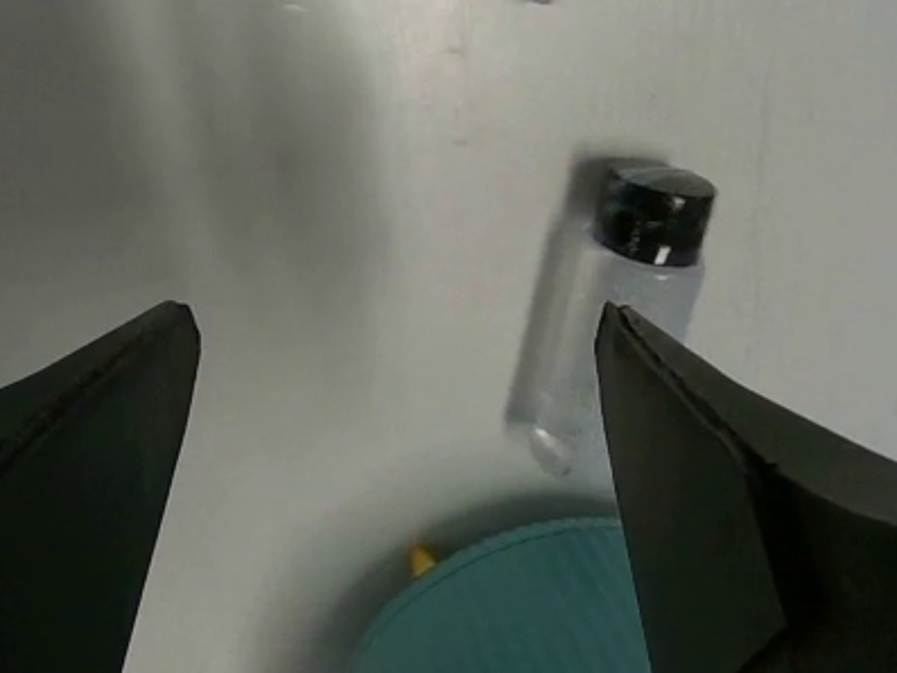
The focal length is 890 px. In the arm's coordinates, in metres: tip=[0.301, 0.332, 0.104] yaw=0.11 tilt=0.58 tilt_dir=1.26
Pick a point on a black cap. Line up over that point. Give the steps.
Black cap: pixel (654, 208)
Spot straight below the gripper: (320, 167)
Offset right in the picture ≈ 0.081 m
Offset up in the picture ≈ -0.007 m
Picture right, in the arm's axes = (cos(yaw), sin(yaw)) = (cos(0.11), sin(0.11)) = (0.994, 0.110)
Picture up, in the arm's axes = (-sin(yaw), cos(yaw)) = (-0.110, 0.994)
Move = offset right × picture right + offset up × picture up = 0.081 × (0.994, 0.110) + (-0.007) × (-0.110, 0.994) = (0.081, 0.002) m
New position = tip + move = (0.301, 0.332) + (0.081, 0.002) = (0.382, 0.334) m
Distance to move = √(0.081² + 0.002²) = 0.081 m
Lined up already (within 0.02 m)? 0.081 ≥ 0.02, so no
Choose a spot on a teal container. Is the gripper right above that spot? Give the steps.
Teal container: pixel (509, 651)
Spot straight below the gripper: (320, 167)
Offset right in the picture ≈ 0.038 m
Offset up in the picture ≈ -0.119 m
Picture right, in the arm's axes = (cos(yaw), sin(yaw)) = (cos(0.11), sin(0.11)) = (0.994, 0.110)
Picture up, in the arm's axes = (-sin(yaw), cos(yaw)) = (-0.110, 0.994)
Move = offset right × picture right + offset up × picture up = 0.038 × (0.994, 0.110) + (-0.119) × (-0.110, 0.994) = (0.051, -0.114) m
New position = tip + move = (0.301, 0.332) + (0.051, -0.114) = (0.352, 0.218) m
Distance to move = √(0.051² + (-0.114)²) = 0.125 m
Lined up (within 0.02 m)? 0.125 ≥ 0.02, so no
